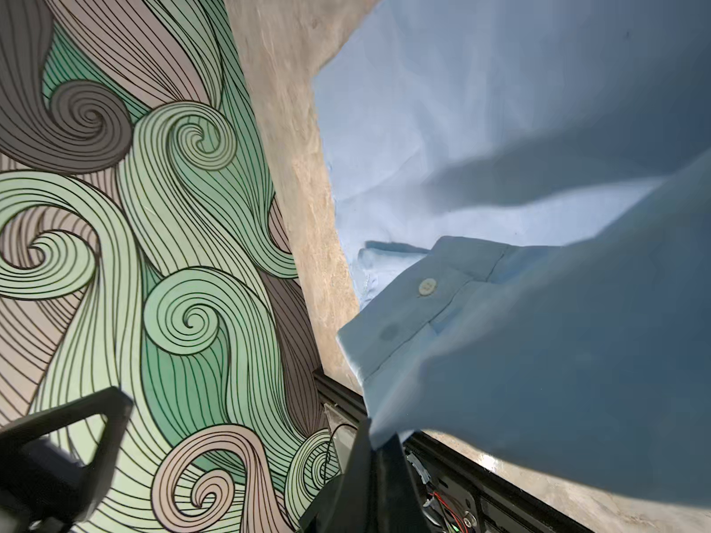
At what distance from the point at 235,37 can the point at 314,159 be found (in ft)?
0.968

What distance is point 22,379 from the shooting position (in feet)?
1.458

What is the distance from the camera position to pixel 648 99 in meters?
0.133

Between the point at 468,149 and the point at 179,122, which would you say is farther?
the point at 179,122

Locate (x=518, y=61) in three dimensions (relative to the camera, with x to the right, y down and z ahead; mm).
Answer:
(101, -118, 177)

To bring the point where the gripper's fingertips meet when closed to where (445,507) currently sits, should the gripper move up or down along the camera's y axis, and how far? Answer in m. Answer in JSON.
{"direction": "down", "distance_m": 0.220}

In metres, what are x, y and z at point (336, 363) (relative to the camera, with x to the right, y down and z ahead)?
(-0.032, 0.165, 0.550)

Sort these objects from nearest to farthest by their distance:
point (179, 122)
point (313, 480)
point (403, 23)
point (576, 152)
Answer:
point (576, 152), point (403, 23), point (179, 122), point (313, 480)

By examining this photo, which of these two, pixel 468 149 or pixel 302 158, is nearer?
pixel 468 149

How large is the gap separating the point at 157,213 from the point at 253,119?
246 mm

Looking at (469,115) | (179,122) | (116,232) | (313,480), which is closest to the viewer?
(469,115)

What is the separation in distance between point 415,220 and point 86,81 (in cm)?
54.9

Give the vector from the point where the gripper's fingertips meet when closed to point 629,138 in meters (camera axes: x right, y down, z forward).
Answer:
(0.135, -0.110, 0.048)

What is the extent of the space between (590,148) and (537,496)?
0.899 feet

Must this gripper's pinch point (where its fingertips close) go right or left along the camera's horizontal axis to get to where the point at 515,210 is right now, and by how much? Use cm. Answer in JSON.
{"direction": "right", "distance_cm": 10.8}

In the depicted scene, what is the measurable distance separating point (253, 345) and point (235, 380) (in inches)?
2.61

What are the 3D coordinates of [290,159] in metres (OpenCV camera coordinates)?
(-0.100, -0.159, 0.481)

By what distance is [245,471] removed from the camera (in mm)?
598

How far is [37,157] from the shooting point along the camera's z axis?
0.451m

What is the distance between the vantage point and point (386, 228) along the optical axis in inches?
12.88

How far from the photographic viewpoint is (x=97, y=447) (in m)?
0.170

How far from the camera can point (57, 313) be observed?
46.3 centimetres

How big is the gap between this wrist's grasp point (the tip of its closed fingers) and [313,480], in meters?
0.704

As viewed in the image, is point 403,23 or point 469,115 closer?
point 469,115

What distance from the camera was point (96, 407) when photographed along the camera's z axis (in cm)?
16.4

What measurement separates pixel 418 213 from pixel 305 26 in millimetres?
260

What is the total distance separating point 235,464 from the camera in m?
0.588
